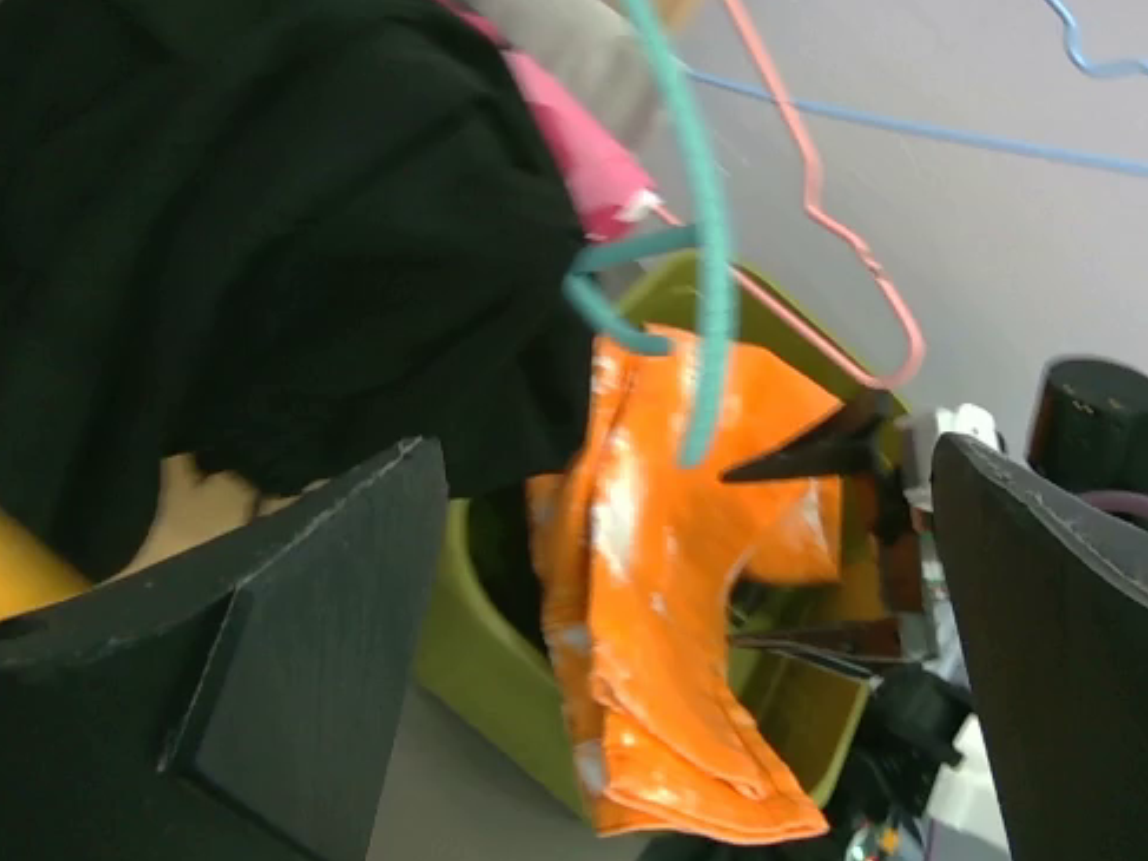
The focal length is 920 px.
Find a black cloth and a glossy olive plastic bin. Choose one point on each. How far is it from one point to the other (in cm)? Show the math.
Black cloth: at (251, 220), depth ≈ 27.4 cm
Glossy olive plastic bin: at (474, 661), depth ≈ 50.9 cm
Gap in the image plane ≈ 21.5 cm
Depth gap = 50.9 − 27.4 = 23.5 cm
Distance = √(gap in the image plane² + depth gap²) = √(21.5² + 23.5²) = 31.9 cm
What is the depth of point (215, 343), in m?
0.301
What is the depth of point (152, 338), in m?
0.298
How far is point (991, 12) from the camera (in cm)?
71.0
